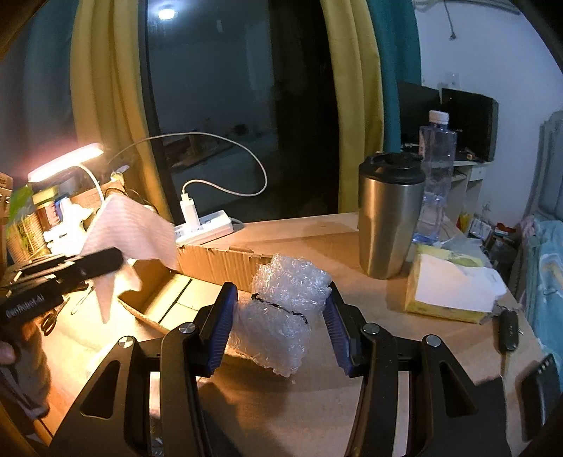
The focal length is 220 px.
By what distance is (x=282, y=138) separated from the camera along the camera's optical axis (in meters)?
0.836

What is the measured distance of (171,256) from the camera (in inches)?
6.82

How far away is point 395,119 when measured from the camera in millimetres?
722

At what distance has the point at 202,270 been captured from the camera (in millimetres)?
317

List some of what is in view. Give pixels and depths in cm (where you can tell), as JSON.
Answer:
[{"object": "yellow tissue pack", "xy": [450, 288], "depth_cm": 18.6}, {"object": "car key", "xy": [508, 330]}, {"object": "steel tumbler", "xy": [387, 225], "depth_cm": 23.9}, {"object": "water bottle", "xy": [436, 176]}, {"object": "box", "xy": [218, 260], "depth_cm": 29.3}, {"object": "cloth", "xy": [130, 229], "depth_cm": 14.4}]

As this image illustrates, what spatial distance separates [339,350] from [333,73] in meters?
0.855

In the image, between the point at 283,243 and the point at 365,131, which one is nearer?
the point at 283,243

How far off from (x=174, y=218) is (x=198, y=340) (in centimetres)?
60.9

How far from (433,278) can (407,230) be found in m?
0.069

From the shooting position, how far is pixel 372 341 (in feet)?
0.225

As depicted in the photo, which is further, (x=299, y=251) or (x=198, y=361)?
(x=299, y=251)

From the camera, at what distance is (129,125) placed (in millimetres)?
402

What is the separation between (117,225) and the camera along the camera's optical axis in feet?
0.454

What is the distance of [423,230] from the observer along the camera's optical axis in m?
0.325

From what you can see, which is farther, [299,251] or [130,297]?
[299,251]

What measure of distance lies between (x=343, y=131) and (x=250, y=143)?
36.3 cm

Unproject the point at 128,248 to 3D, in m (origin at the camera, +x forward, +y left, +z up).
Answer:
(0.143, 0.120, -0.015)

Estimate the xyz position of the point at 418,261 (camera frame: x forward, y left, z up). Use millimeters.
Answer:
(235, -180, -40)
